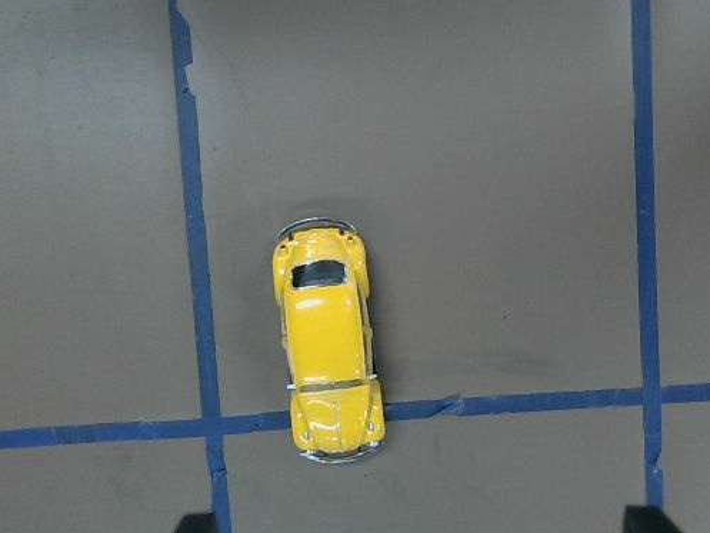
Estimate the distance between the camera and point x=500, y=32. Round it. Don't use digits.
Answer:
thirty-four centimetres
If I'm looking through this camera, how far away is point x=552, y=200? Round it. Don't use digits.
Answer:
thirty-five centimetres
From point x=500, y=32, how far is point x=400, y=519? Round it. Don't use digits.
Answer:
twenty-seven centimetres
How far away does point x=185, y=59 sit from the point where this was shot? Round it. Don't use digits.
Answer:
thirty-five centimetres
So how far away from us is point x=400, y=519 in this picture? Round it. Don't use digits.
Answer:
thirty-six centimetres
Can you tell how far point x=353, y=133 is from the camera? Round it. Don't use digits.
Answer:
thirty-five centimetres
Give the depth of point x=65, y=356 relative to the camera. Round it. Don't use digits.
Answer:
thirty-six centimetres
